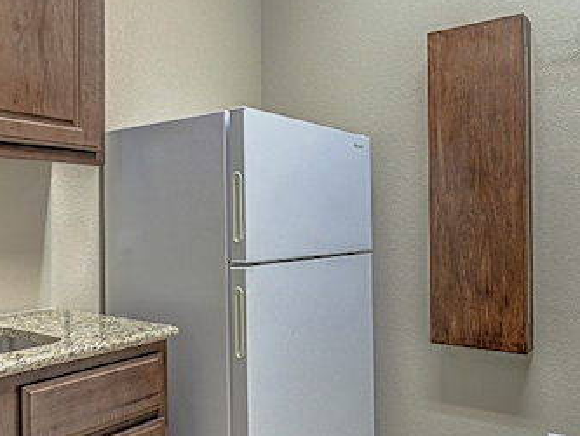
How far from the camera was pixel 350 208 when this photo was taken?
6.98 feet

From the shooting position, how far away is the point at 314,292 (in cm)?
191

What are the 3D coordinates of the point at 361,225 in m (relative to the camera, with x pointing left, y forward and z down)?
(-0.31, 2.19, 0.03)

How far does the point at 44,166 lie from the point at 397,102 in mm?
1352

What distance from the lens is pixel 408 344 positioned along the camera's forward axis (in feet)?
7.16

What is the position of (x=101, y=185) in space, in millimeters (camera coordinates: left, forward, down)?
(676, 2137, -116)

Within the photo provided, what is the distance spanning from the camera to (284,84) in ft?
8.81

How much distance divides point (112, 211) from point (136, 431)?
0.83m

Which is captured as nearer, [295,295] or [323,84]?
[295,295]

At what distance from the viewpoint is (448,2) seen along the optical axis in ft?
6.87

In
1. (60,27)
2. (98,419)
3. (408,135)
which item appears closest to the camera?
(98,419)

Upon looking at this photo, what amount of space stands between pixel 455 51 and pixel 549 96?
15.7 inches

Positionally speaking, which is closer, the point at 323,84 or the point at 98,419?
the point at 98,419

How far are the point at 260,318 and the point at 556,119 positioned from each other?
1.25 metres

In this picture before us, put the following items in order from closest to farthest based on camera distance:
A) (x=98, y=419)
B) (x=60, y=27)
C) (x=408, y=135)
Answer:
(x=98, y=419), (x=60, y=27), (x=408, y=135)

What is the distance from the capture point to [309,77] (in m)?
2.58

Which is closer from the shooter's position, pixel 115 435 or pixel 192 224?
pixel 115 435

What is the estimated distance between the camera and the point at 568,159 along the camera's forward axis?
1751mm

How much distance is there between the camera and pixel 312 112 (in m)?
2.55

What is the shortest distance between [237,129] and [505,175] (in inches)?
37.4

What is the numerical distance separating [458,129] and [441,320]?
0.74m

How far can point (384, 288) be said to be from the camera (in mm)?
2266

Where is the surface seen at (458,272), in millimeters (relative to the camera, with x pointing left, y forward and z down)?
(-652, 1937, 210)
